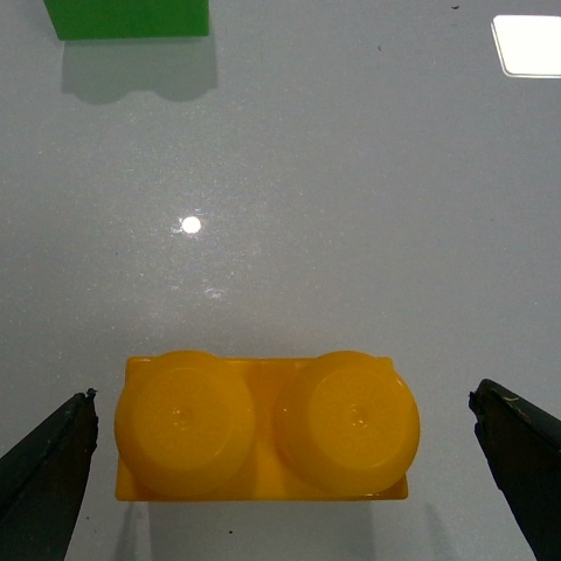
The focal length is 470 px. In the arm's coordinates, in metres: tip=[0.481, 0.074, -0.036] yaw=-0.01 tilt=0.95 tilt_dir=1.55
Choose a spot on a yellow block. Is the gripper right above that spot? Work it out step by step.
Yellow block: at (265, 427)
Spot straight below the gripper: (270, 385)
Gap right in the picture ≈ -0.002 m
Gap up in the picture ≈ -0.010 m
Picture right, in the arm's axes = (cos(yaw), sin(yaw)) = (cos(-0.01), sin(-0.01)) = (1.000, -0.010)
Picture up, in the arm's axes = (-sin(yaw), cos(yaw)) = (0.010, 1.000)
Move = gap right × picture right + gap up × picture up = -0.002 × (1.000, -0.010) + (-0.010) × (0.010, 1.000) = (-0.002, -0.010) m
New position = tip + move = (0.481, 0.074) + (-0.002, -0.010) = (0.479, 0.064) m
Length of the move = √((-0.002)² + (-0.010)²) = 0.010 m
Lined up (within 0.02 m)? 0.010 < 0.02, so yes
